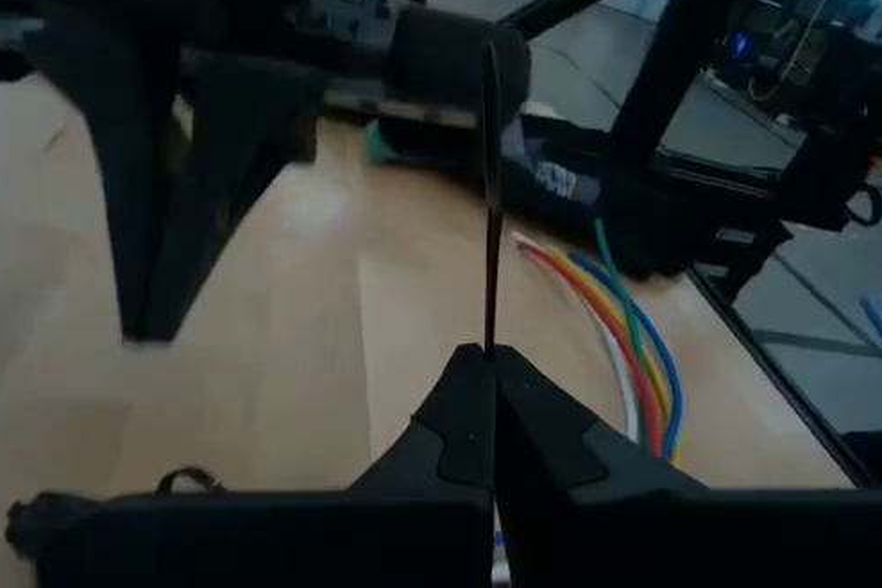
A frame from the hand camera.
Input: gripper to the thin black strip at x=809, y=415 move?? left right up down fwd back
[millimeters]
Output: right by 196 mm, then down by 131 mm, then forward by 180 mm
